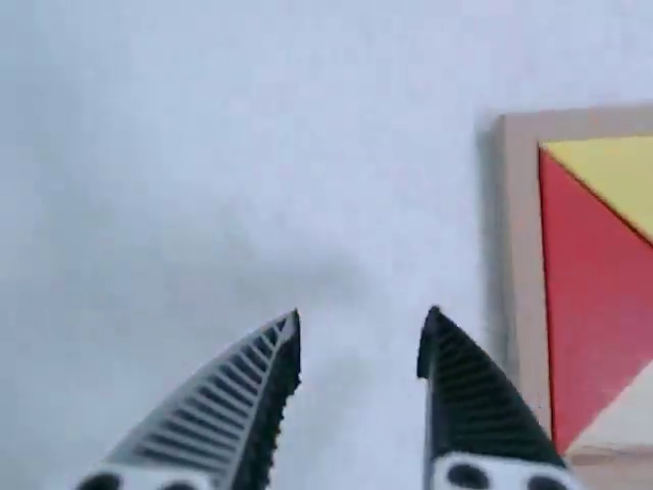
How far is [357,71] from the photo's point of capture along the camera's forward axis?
15.0cm

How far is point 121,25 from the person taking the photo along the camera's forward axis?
15.4 centimetres

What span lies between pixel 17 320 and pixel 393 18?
163mm

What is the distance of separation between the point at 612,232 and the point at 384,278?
0.069 metres

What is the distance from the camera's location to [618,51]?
147mm

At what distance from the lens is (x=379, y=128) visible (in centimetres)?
15.1

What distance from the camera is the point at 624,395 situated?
14.8cm

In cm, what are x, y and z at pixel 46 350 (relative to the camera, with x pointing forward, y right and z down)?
(16.2, -9.4, 3.9)

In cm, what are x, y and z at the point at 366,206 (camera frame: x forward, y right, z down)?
(15.2, 1.7, -1.1)

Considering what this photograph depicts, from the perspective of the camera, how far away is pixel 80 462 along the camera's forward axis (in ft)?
0.536

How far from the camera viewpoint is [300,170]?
153 millimetres

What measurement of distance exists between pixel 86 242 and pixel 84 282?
14 millimetres

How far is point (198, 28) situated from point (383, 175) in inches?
3.04

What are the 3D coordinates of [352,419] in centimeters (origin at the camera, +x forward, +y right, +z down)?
(15.5, 1.2, 6.0)

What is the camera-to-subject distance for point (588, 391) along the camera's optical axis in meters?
0.143

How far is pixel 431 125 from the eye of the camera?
0.150 m

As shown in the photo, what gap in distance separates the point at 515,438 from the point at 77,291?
14.2 centimetres
